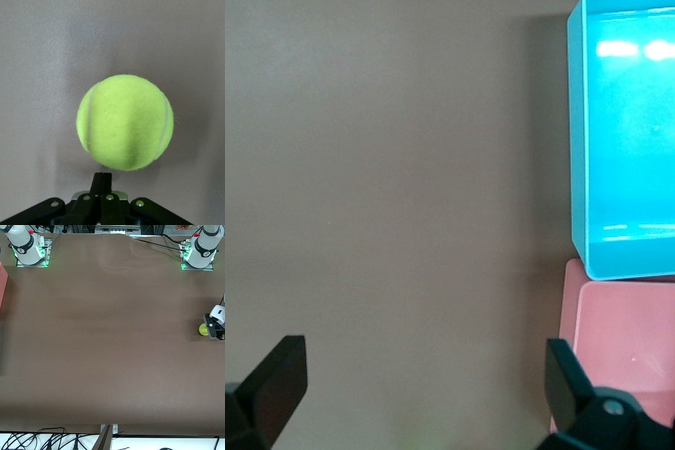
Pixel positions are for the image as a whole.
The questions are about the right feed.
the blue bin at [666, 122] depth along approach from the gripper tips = 33 cm
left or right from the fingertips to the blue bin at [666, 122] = Right
